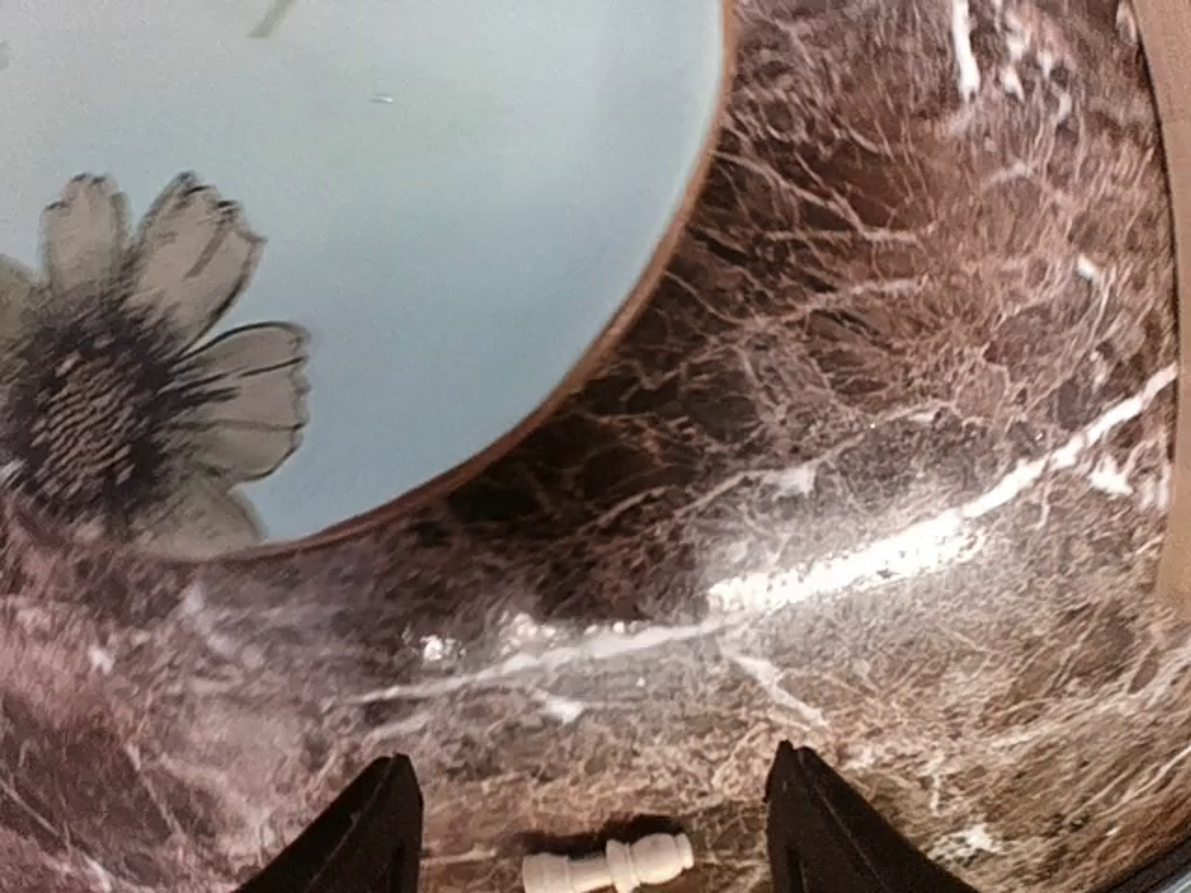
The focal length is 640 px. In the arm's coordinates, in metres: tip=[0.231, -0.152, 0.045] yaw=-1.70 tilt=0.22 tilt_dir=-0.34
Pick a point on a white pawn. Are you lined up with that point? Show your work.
White pawn: pixel (659, 856)
Where the gripper would land: (584, 660)
Offset right in the picture ~ 0.019 m
Offset up in the picture ~ -0.063 m
Picture right, in the arm's axes = (cos(yaw), sin(yaw)) = (cos(-1.70), sin(-1.70)) = (-0.129, -0.992)
Picture up, in the arm's axes = (-sin(yaw), cos(yaw)) = (0.992, -0.129)
Move = offset right * picture right + offset up * picture up = 0.019 * (-0.129, -0.992) + (-0.063) * (0.992, -0.129) = (-0.065, -0.011) m
Target = tip + move = (0.231, -0.152) + (-0.065, -0.011) = (0.166, -0.163) m
Distance to move = sqrt((-0.065)**2 + (-0.011)**2) = 0.066 m
Lined up (within 0.02 m)? 0.066 >= 0.02, so no
